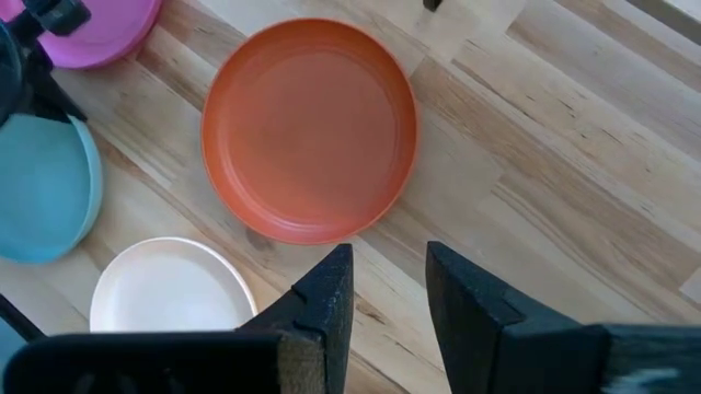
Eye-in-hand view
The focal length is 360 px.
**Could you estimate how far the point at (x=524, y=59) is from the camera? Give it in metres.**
~0.308 metres

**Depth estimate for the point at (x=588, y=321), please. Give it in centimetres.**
~30.5 centimetres

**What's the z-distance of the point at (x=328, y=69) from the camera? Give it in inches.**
~12.8 inches

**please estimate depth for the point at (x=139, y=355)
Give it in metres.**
~0.034 metres

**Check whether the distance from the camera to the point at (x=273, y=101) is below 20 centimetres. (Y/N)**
N

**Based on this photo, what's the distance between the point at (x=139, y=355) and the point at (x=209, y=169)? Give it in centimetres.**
~31.6 centimetres

